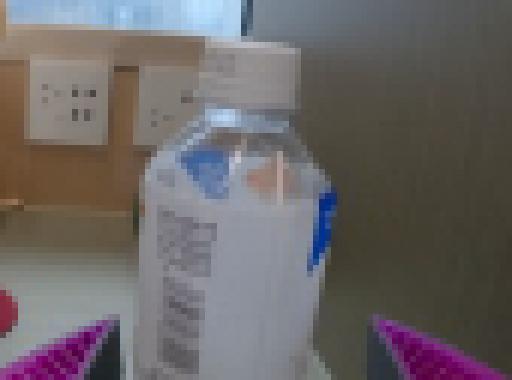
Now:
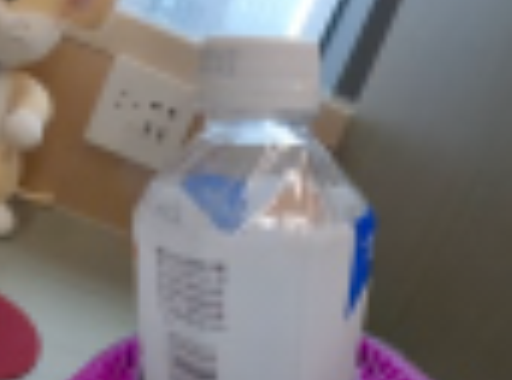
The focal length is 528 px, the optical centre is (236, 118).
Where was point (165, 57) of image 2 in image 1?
[71, 47]
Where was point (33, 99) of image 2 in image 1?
out of view
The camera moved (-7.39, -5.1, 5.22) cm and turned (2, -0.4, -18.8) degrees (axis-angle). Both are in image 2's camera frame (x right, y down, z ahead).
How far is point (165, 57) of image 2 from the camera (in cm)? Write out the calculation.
Match in image 1: (71, 47)
Lens distortion: too large to triangulate
Estimated depth ~ 49.1 cm
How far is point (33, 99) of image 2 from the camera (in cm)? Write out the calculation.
Match in image 1: out of view, so can't triangulate
Estimated depth ~ 40.6 cm
